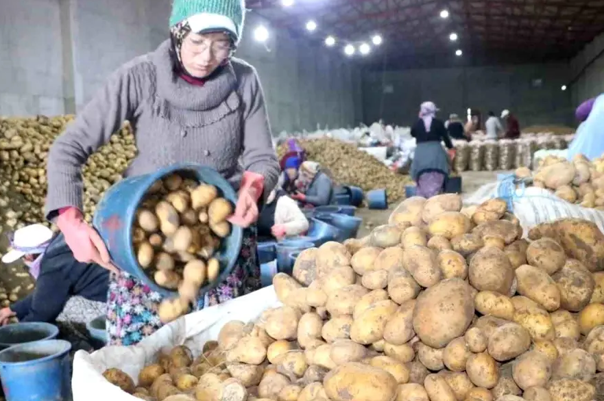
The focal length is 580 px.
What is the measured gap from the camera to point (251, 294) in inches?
68.3

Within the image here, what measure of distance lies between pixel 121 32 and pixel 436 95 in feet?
63.3

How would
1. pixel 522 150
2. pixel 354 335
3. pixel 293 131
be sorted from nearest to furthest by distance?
pixel 354 335
pixel 522 150
pixel 293 131

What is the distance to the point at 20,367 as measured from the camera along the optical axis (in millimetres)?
2792

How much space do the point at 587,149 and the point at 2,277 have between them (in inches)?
164

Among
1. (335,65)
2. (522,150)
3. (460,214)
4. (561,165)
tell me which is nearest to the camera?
(460,214)

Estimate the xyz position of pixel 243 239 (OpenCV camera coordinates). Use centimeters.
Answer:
(-21, 14, 215)

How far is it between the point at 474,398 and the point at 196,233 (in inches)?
39.6

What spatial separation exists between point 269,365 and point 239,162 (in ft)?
3.43

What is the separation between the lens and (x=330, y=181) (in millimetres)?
7491

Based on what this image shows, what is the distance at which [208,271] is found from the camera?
5.86ft

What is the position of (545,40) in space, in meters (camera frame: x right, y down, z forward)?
(10.05, -6.64, 23.50)

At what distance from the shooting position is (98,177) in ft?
18.7

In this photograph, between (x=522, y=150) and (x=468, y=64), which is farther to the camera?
(x=468, y=64)

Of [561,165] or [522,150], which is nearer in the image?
[561,165]

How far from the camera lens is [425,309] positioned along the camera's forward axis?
1181 millimetres

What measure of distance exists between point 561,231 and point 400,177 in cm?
905

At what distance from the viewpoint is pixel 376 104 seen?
1098 inches

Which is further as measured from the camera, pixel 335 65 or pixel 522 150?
pixel 335 65

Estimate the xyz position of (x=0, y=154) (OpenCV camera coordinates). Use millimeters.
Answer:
(-2481, -380, 4987)

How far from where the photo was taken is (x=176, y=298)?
1.73 meters

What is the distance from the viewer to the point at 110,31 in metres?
10.2

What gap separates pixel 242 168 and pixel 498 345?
4.42ft
